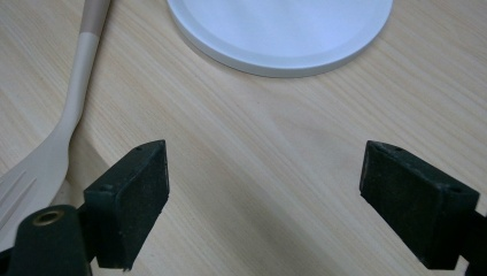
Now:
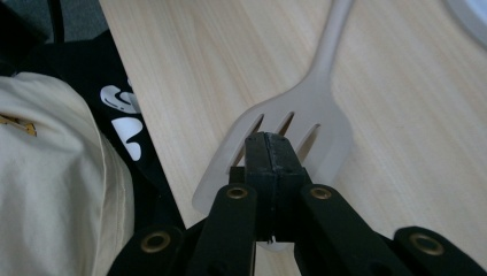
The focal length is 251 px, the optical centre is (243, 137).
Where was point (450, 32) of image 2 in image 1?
[191, 56]
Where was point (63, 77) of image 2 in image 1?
out of view
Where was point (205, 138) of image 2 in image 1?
out of view
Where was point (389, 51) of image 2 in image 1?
[141, 83]
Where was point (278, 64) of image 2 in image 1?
[33, 123]
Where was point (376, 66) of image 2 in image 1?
[130, 100]
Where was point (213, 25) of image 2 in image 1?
out of view
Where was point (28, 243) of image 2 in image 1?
out of view
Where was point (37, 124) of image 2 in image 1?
out of view
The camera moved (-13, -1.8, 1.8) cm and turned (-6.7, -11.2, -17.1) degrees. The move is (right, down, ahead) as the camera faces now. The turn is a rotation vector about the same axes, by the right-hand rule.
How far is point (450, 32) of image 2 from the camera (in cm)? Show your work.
Same point in image 1: (191, 56)
Lens distortion: small
Corrected for the turn = (191, 56) rotated by (6.7, 11.2, 17.1) degrees = (270, 19)
Parallax in x = 270 - 450 = -180 px
Pixels from centre = 270 - 243 = 27 px
Depth = (focal length * move right - pixels from centre * move ahead) / parallax = (251 * (-13) - 27 * 1.8) / (-180) = (-3263 - 48.6) / (-180) = -3311.6 / (-180) = 18.4 cm
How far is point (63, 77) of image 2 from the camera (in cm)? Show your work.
Same point in image 1: out of view, so can't triangulate
Depth by eye ~ 21.7 cm
